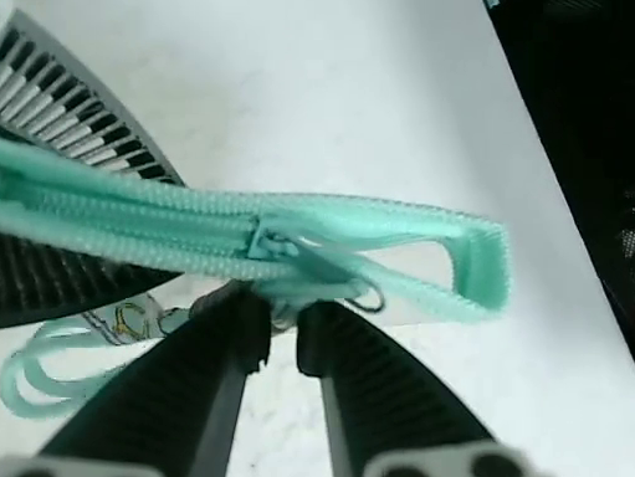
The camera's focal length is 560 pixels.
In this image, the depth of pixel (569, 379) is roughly 49.1 centimeters.
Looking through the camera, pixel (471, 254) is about 15.7 centimeters away.
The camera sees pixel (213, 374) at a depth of 10.4 centimeters.
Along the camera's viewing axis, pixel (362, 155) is 43.5 centimeters out.
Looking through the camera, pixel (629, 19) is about 50.5 centimeters away.
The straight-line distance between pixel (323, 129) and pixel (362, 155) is 3.7 centimeters.
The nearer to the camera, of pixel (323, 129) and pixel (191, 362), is pixel (191, 362).
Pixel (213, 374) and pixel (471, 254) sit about 8.4 centimeters from each other.
